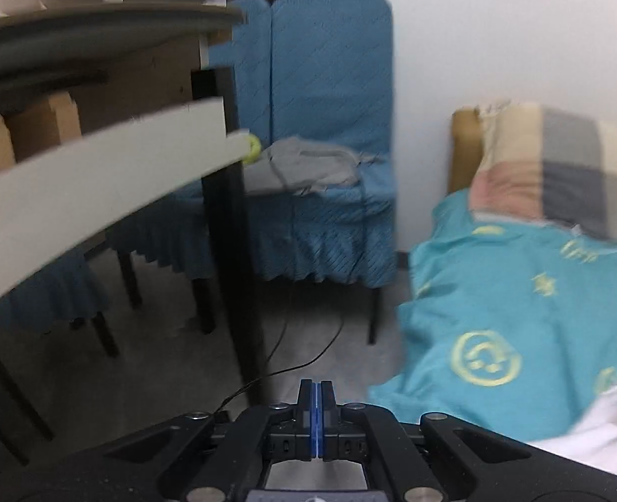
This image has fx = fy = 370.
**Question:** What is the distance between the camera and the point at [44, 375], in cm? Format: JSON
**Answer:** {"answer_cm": 92}

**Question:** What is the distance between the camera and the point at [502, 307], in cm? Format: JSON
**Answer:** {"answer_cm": 48}

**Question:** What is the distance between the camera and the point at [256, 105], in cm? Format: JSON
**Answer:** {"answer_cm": 111}

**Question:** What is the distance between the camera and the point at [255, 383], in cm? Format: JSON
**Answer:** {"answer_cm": 79}

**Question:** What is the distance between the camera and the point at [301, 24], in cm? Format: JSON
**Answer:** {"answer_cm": 100}

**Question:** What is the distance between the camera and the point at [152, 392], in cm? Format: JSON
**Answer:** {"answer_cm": 90}

